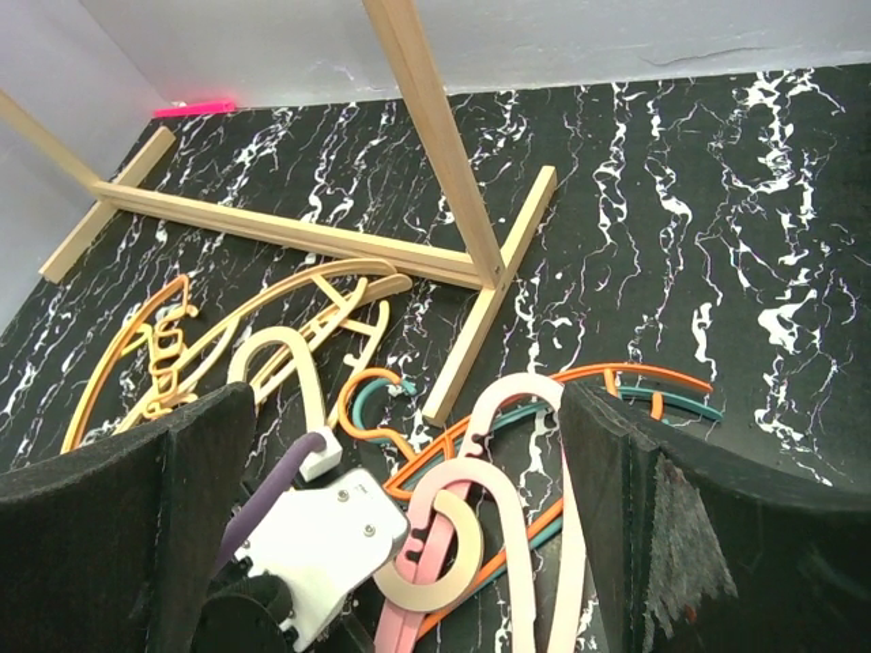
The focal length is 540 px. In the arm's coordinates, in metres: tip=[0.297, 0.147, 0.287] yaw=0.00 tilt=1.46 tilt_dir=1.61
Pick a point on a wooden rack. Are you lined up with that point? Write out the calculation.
Wooden rack: at (485, 268)
Where the gripper would land if lowered straight down: (546, 557)
Error right in the image: about -0.015 m
Error up in the image: about 0.214 m
Image right, in the arm's axes = (cos(yaw), sin(yaw)) = (cos(0.00), sin(0.00)) = (1.000, 0.000)
Image up, in the arm's axes = (-sin(yaw), cos(yaw)) = (0.000, 1.000)
Move = error right * image right + error up * image up = -0.015 * (1.000, 0.000) + 0.214 * (0.000, 1.000) = (-0.015, 0.214) m
Goal = tip + move = (0.297, 0.147) + (-0.015, 0.214) = (0.282, 0.361) m
Length of the move = sqrt((-0.015)^2 + 0.214^2) = 0.215 m
Lined up (within 0.02 m)? 0.215 >= 0.02, so no
